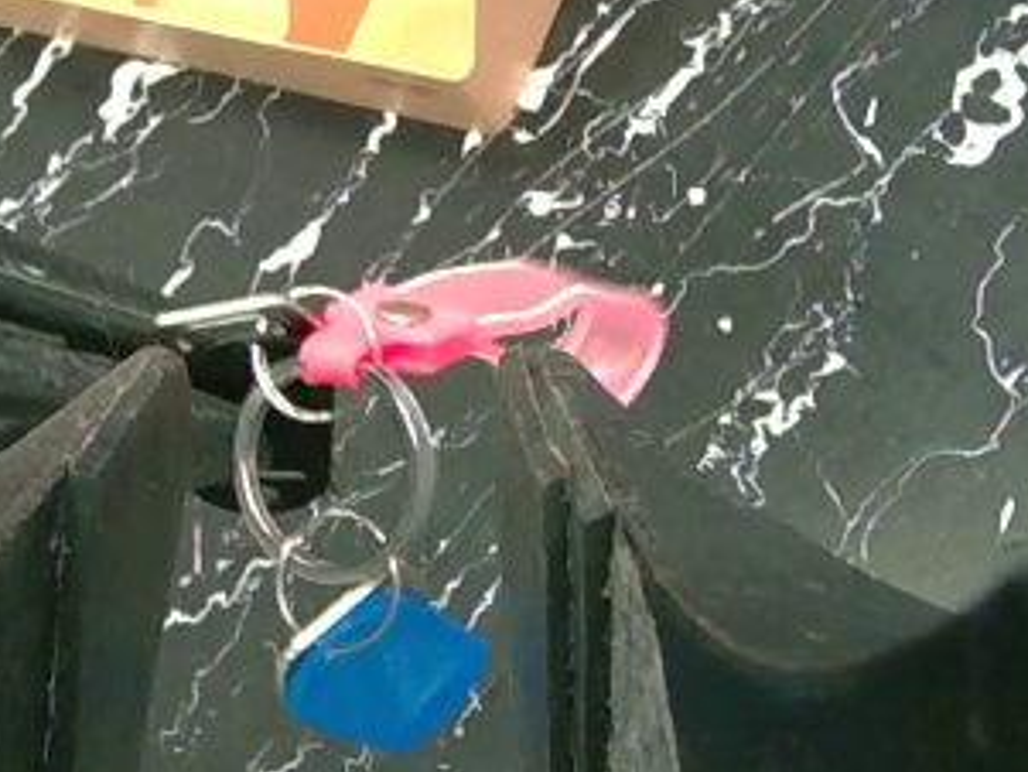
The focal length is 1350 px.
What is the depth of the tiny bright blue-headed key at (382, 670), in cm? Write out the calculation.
True size ≈ 2.2 cm
Edges: (347, 740), (419, 597)
Size in the image = √((419 − 347)² + (740 − 597)²) = 160 px
Distance from the camera = focal length × true size ÷ size in the image = 1350 × 2.2 ÷ 160 = 18.6 cm
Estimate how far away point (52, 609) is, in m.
0.089
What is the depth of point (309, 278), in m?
0.514
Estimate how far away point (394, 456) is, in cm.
46.9
